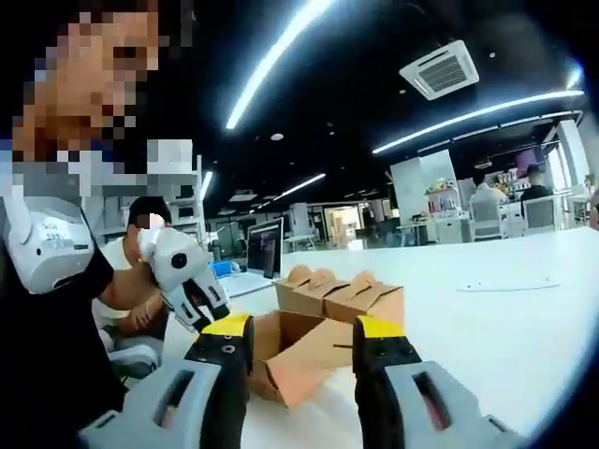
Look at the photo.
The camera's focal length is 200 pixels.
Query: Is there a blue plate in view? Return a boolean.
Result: False
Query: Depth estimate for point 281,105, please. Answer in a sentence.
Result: It's roughly 237 cm from the lens.
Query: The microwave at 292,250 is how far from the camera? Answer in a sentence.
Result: There isn't a microwave in this view.
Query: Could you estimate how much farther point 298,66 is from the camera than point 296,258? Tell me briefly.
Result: Around 26 cm, I think.
